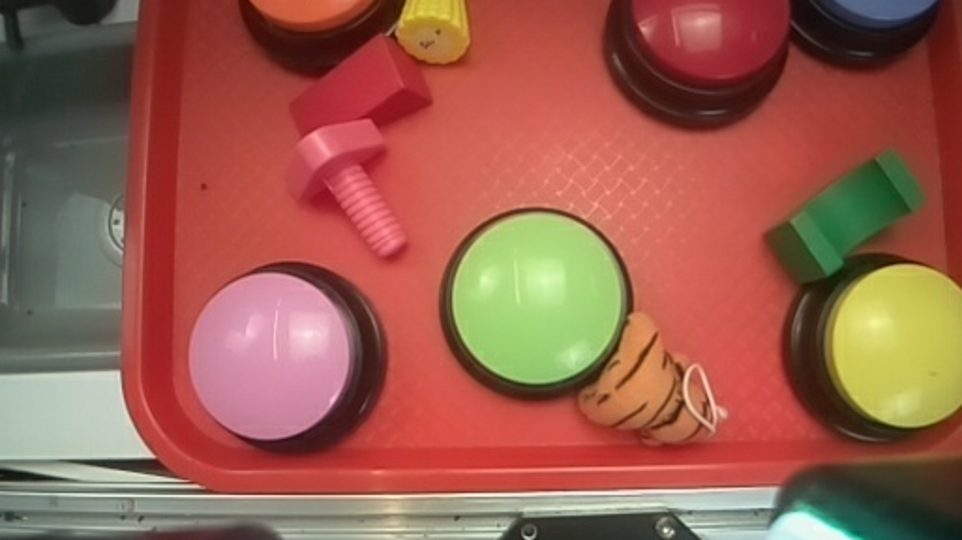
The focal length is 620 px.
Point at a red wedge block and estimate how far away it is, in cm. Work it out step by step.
Position in the image: (360, 85)
Opposite edges: (295, 118), (415, 65)
Apparent size = √((415 − 295)² + (118 − 65)²) = 131 px
Physical size ≈ 6.4 cm
Distance from the camera = focal length × physical size ÷ apparent size = 620 × 6.4 ÷ 131 = 30.3 cm
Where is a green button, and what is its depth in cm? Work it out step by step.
Position in the image: (537, 297)
Opposite edges: (482, 381), (587, 224)
Apparent size = √((587 − 482)² + (381 − 224)²) = 189 px
Physical size ≈ 8.2 cm
Distance from the camera = focal length × physical size ÷ apparent size = 620 × 8.2 ÷ 189 = 26.9 cm
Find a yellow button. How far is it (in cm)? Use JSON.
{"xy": [906, 345], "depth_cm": 26.0}
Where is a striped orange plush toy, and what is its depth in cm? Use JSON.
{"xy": [646, 385], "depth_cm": 25.3}
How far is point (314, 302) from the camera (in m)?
0.260
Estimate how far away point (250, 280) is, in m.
0.260
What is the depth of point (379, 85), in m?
0.277
